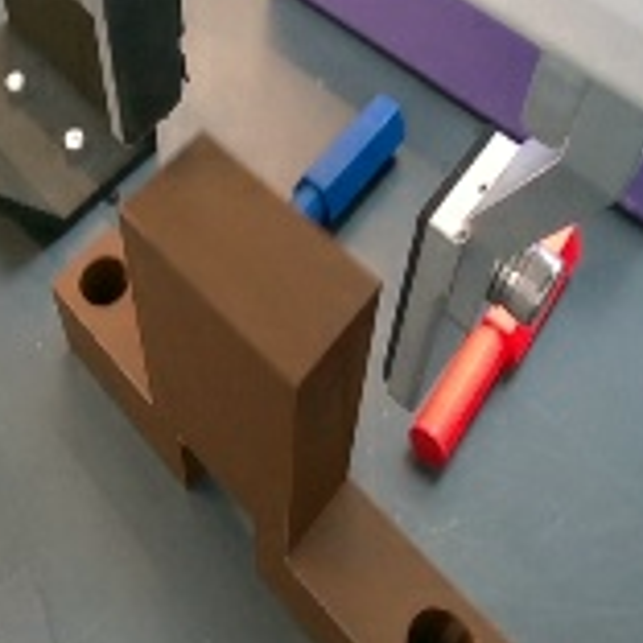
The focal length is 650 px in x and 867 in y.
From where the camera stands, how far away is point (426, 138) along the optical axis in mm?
326

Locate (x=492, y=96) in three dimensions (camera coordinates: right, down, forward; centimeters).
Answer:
(8.0, -8.0, 32.3)

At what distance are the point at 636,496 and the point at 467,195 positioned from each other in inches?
6.76

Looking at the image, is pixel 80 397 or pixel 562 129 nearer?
pixel 562 129

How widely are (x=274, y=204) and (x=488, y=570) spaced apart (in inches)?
5.04

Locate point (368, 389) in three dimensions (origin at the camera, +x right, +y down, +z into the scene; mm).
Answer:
(18, 20, 255)

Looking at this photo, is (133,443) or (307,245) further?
(133,443)

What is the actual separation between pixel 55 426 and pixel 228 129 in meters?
0.144

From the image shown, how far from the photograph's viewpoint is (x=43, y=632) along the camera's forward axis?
7.91 inches

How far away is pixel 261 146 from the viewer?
31.6 centimetres

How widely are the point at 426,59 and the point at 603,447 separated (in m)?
0.167

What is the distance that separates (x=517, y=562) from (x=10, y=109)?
27.8 centimetres

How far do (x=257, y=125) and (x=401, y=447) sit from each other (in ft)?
0.485

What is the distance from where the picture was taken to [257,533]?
196 millimetres

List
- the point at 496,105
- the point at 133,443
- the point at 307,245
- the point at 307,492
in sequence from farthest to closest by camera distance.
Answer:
1. the point at 496,105
2. the point at 133,443
3. the point at 307,492
4. the point at 307,245

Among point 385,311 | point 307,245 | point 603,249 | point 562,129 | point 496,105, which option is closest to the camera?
point 562,129

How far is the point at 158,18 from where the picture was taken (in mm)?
148

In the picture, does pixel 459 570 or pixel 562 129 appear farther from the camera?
pixel 459 570

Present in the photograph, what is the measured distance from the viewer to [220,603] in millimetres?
211

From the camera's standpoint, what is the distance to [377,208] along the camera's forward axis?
0.991 ft

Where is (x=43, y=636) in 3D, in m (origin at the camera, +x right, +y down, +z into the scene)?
(-0.092, 0.079, 0.200)

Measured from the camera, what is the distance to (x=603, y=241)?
301mm

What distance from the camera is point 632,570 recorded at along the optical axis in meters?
0.230
